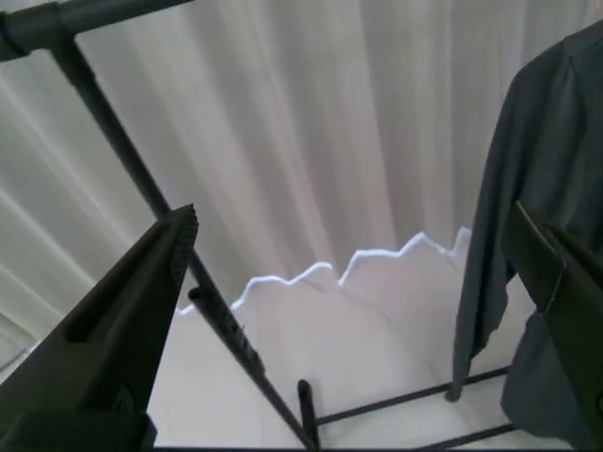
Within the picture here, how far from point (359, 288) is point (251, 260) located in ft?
1.314

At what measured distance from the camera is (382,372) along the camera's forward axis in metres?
1.207

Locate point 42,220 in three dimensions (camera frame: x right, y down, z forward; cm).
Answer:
(-75.0, -1.6, 120.5)

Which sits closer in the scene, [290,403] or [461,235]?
[290,403]

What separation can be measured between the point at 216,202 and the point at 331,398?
68.3 cm

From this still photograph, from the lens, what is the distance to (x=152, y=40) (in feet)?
3.087

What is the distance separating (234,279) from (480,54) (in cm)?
105.8

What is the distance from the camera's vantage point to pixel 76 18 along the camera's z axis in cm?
33.6

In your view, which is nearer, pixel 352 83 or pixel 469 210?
pixel 352 83

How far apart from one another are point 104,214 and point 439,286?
3.582ft

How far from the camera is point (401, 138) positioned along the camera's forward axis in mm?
1209

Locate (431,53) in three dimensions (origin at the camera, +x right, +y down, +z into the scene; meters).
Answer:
(0.333, -0.442, 1.032)

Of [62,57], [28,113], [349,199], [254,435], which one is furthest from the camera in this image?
[349,199]

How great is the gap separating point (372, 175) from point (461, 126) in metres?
0.297

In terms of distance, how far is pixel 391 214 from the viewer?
1.387 meters

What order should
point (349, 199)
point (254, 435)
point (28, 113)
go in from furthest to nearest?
point (349, 199) → point (254, 435) → point (28, 113)

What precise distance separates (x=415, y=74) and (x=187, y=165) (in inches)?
26.49

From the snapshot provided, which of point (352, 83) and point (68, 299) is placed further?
point (68, 299)

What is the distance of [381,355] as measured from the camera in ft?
4.091

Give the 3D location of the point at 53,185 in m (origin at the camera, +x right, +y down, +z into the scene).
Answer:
(-0.688, -0.113, 1.155)

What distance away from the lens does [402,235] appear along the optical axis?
4.825 ft

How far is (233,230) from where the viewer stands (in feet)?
4.506

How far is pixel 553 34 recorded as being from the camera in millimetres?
1034
